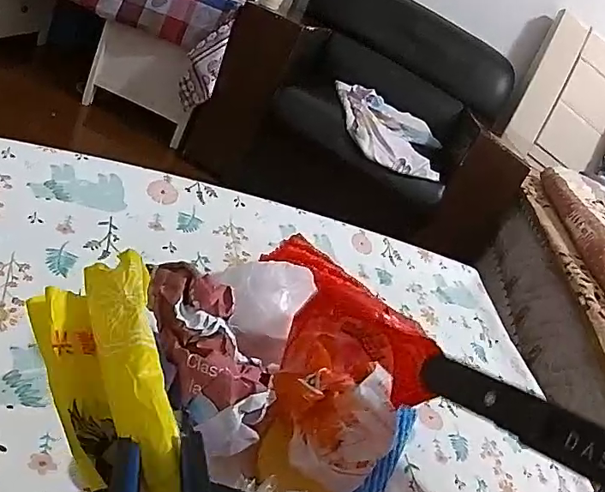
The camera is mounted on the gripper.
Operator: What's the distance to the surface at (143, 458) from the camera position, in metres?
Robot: about 0.114m
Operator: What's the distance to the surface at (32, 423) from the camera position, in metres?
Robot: about 0.188m
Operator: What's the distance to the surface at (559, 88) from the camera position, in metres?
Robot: about 1.762m
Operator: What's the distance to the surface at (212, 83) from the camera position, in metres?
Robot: about 1.446m
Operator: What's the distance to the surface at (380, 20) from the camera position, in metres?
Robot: about 1.785m
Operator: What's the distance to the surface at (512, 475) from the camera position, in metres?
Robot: about 0.332m
